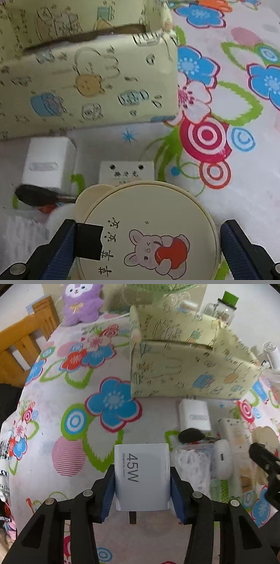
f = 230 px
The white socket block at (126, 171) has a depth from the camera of 17.6 centimetres.
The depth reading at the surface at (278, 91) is 24.0 centimetres.
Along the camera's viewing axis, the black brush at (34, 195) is 17.2 centimetres out.
